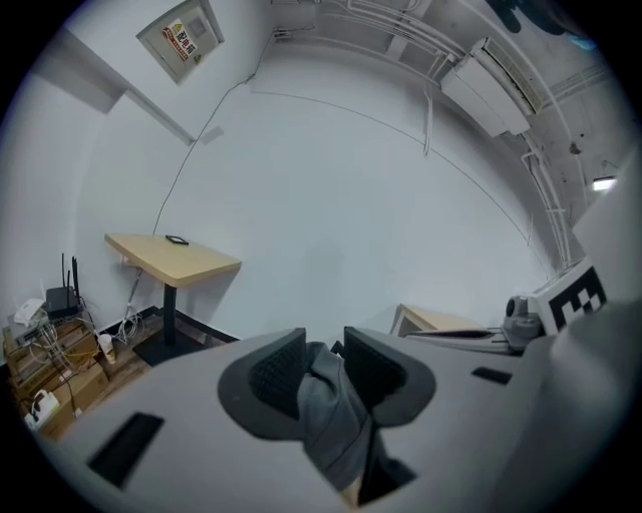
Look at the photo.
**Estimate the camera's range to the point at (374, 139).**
~90.7cm

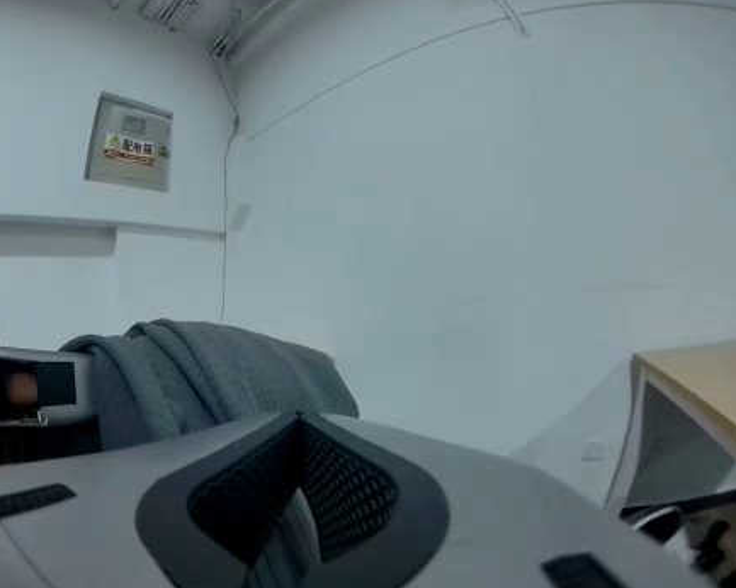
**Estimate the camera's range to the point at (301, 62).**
~111.8cm

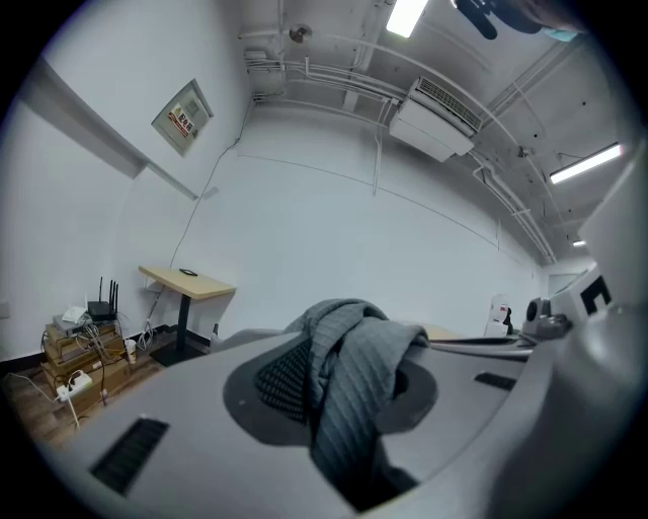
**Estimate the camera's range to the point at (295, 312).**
~127.1cm

